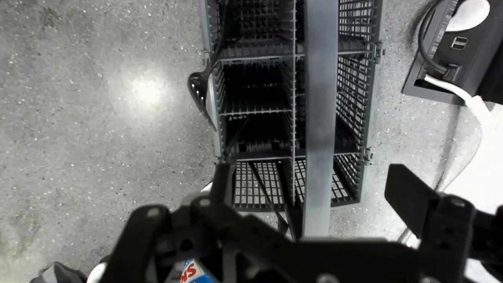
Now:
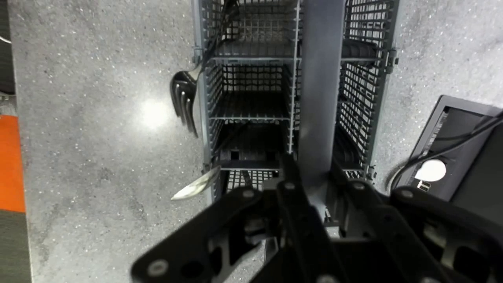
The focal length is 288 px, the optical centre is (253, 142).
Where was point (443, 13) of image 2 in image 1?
out of view
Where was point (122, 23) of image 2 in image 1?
out of view
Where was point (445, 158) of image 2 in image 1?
out of view
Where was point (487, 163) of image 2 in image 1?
out of view
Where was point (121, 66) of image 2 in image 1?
out of view
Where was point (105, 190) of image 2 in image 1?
[53, 43]
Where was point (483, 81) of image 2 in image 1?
out of view
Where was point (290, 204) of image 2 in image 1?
on the gripper
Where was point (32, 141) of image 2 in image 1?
out of view
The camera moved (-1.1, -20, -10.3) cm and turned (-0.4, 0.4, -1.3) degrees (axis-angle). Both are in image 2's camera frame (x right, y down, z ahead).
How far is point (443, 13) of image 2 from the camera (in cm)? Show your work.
Same point in image 1: out of view, so can't triangulate
Estimated depth ≈ 35.7 cm
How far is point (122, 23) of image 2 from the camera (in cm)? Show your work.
Same point in image 1: out of view, so can't triangulate
Estimated depth ≈ 34.8 cm
